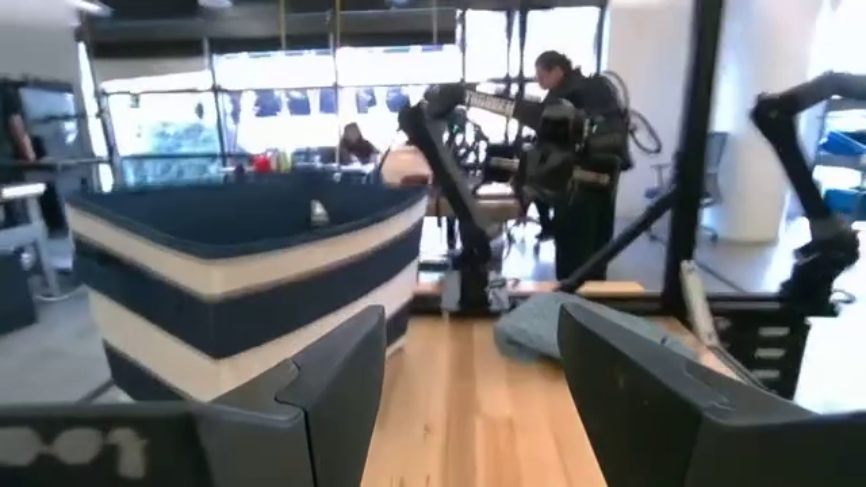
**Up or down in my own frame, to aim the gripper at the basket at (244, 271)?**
down

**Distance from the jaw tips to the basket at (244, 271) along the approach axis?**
approximately 24.5 cm

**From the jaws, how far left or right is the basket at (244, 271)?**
17.4 cm left

